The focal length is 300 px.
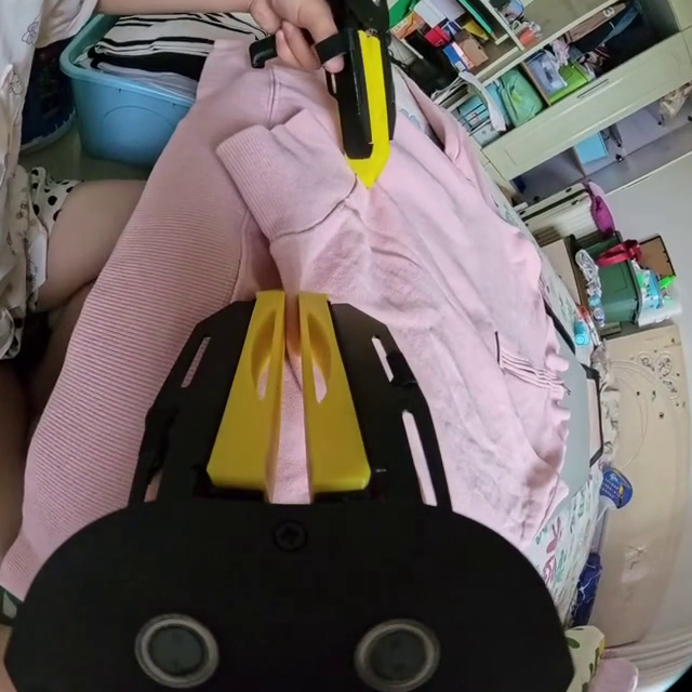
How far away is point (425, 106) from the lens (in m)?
0.468

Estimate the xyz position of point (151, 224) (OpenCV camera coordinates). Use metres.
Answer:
(-0.129, -0.080, 0.165)

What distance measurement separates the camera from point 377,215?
0.275 meters

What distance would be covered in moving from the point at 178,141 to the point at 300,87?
0.482ft

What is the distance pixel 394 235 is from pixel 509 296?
361mm

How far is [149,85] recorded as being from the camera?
0.347m

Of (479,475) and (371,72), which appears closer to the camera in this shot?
(371,72)

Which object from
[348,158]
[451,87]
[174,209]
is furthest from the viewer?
[451,87]

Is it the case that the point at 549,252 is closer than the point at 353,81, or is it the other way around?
the point at 353,81

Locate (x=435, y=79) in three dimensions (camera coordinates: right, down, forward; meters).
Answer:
(0.830, -2.065, 1.820)

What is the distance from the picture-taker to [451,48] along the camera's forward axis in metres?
1.601

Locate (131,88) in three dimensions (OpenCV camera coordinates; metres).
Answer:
(-0.384, -0.474, 0.334)

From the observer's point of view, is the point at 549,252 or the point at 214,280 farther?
the point at 549,252

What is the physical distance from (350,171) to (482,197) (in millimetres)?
396

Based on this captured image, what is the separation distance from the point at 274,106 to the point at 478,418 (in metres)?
0.391

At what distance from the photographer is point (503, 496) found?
1.191 feet

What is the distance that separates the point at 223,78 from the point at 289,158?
5.55 inches

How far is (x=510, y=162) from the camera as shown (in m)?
2.442

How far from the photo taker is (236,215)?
191mm

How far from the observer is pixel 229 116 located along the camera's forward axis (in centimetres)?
20.2

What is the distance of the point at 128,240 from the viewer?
6.14 inches

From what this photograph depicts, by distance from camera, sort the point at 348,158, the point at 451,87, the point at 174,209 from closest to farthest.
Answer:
the point at 174,209 < the point at 348,158 < the point at 451,87

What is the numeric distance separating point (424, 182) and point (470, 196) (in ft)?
0.576
